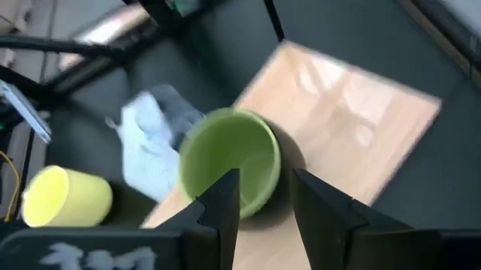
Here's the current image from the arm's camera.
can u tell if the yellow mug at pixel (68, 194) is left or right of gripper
Left
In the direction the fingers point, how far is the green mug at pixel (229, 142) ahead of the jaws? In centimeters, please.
About 10.8 centimeters
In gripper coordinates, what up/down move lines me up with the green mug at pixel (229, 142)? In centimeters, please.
2.7 centimeters down
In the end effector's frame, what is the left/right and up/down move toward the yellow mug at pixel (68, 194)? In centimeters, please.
25.2 centimeters to the left, 13.9 centimeters down
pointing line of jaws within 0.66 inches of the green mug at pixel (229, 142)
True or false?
False
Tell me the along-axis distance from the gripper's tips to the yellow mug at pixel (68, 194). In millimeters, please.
About 189 millimeters
